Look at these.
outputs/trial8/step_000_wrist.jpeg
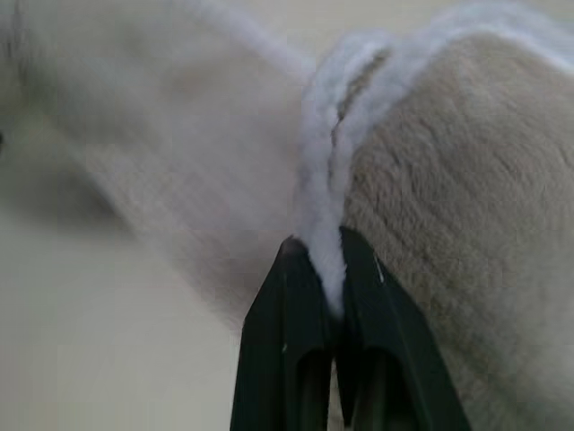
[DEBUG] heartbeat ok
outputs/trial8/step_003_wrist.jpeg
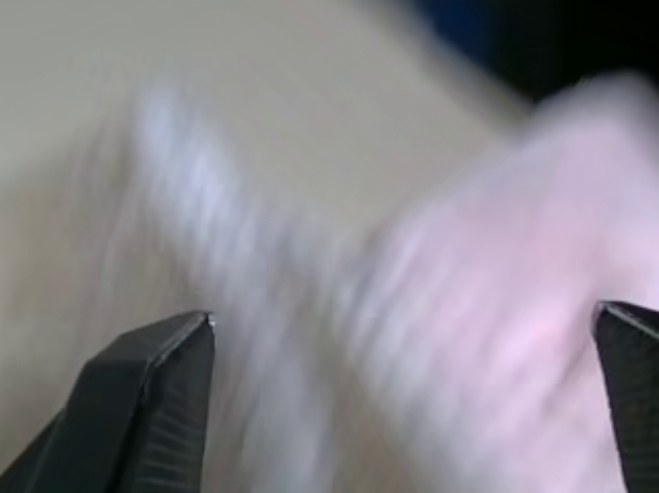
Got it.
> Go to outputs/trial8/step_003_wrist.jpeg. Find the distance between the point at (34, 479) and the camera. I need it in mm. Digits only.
67
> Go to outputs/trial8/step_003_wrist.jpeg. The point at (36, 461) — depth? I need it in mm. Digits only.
69
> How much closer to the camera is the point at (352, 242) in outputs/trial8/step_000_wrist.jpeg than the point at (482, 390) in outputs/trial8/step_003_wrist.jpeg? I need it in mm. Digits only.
100
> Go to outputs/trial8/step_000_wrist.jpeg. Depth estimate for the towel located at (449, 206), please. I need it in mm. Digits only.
91
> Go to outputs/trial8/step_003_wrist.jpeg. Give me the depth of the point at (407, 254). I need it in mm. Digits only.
213
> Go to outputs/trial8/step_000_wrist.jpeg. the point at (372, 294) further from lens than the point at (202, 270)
Nope
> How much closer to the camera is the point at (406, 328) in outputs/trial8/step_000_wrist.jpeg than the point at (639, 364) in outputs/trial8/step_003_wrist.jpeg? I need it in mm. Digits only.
32
